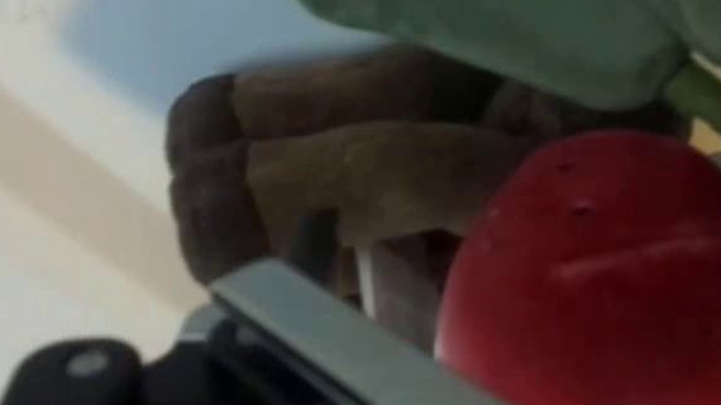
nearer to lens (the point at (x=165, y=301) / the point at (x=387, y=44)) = the point at (x=387, y=44)
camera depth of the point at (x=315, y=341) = 4.3in
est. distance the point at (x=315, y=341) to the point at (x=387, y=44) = 5.0in
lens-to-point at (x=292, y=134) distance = 8.4in
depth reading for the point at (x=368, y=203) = 7.8in
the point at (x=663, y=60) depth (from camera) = 6.4in
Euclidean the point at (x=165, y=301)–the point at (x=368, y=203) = 3.9in
